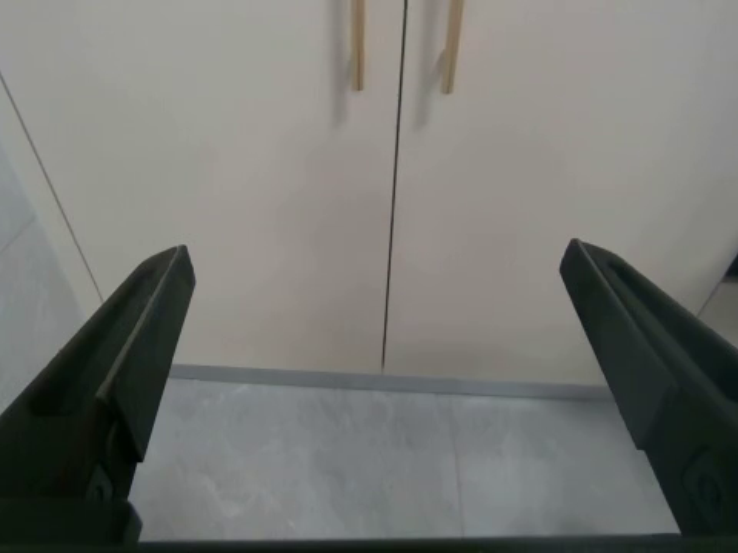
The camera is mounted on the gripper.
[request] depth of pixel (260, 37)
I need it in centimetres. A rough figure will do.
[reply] 43 cm
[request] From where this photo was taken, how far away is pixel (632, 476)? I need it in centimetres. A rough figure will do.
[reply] 75 cm
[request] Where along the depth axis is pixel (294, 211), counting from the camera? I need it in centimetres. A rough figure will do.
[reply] 55 cm
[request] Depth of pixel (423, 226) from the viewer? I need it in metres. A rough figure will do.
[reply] 0.56 m
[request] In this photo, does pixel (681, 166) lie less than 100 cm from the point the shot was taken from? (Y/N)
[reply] Y
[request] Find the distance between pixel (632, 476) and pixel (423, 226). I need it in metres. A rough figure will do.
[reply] 0.52 m
